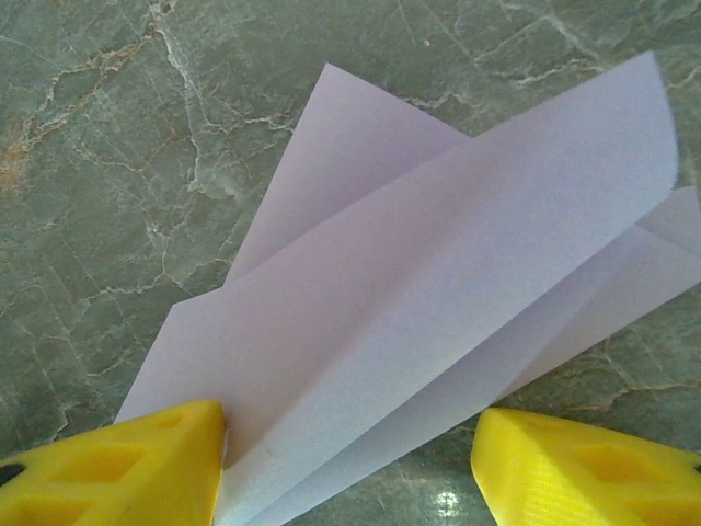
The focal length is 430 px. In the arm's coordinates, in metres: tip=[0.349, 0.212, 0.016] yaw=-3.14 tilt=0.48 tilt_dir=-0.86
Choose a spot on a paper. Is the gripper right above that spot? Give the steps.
Paper: pixel (314, 344)
Spot straight below the gripper: (356, 420)
Gap right in the image ≈ -0.010 m
Gap up in the image ≈ 0.016 m
Image right, in the arm's axes = (cos(yaw), sin(yaw)) = (cos(-3.14), sin(-3.14)) = (-1.000, -0.002)
Image up, in the arm's axes = (-sin(yaw), cos(yaw)) = (0.002, -1.000)
Move = gap right · image right + gap up · image up = -0.010 · (-1.000, -0.002) + 0.016 · (0.002, -1.000) = (0.010, -0.016) m
Target = tip + move = (0.349, 0.212) + (0.010, -0.016) = (0.359, 0.196) m
Distance to move = √(0.010² + (-0.016)²) = 0.019 m
Lined up (within 0.02 m)? 0.019 < 0.02, so yes
